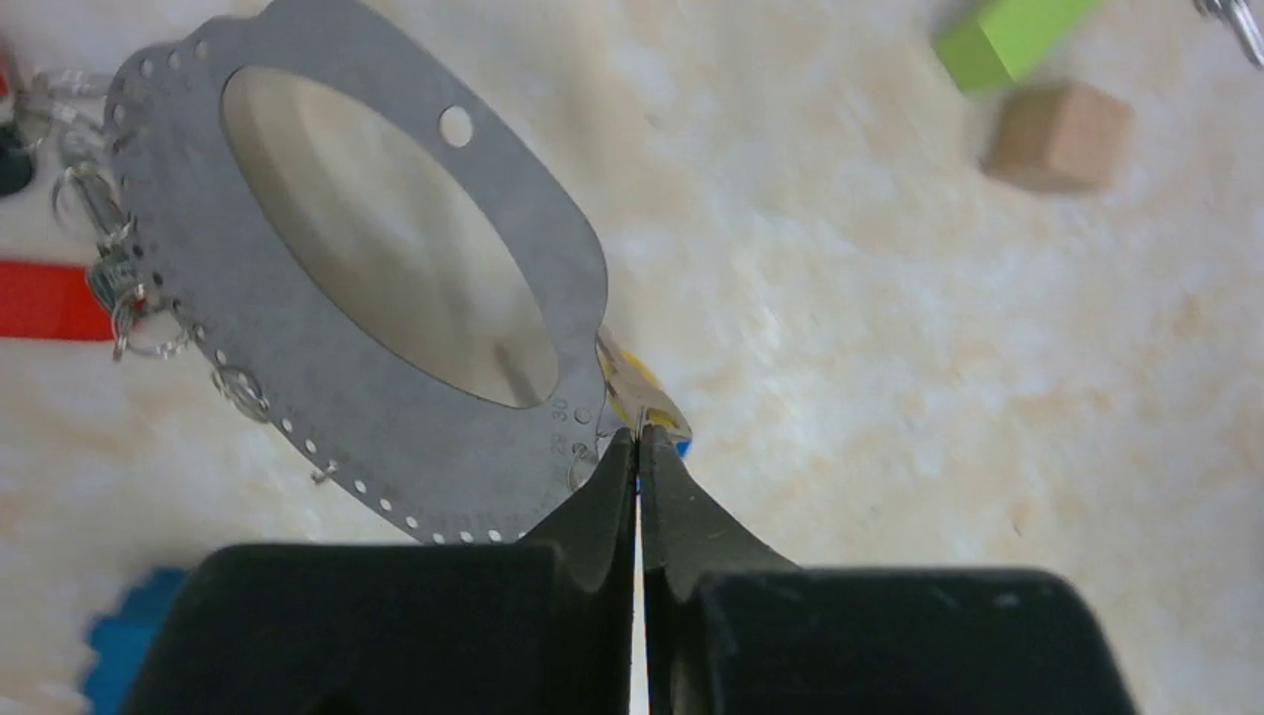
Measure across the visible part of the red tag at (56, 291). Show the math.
Real span ~ 2.2 cm
Endpoints: (54, 338), (58, 265)
Span in the image = sqrt((58 - 54)**2 + (338 - 265)**2) = 73 px
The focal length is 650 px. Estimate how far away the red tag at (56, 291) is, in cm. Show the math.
Depth = focal length * real span / span in the image = 650 * 2.2 / 73 = 19.6 cm
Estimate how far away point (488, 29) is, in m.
0.20
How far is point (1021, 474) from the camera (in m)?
0.28
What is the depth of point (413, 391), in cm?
20.3
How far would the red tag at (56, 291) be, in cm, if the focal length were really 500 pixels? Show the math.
Depth = focal length * real span / span in the image = 500 * 2.2 / 73 = 15.1 cm
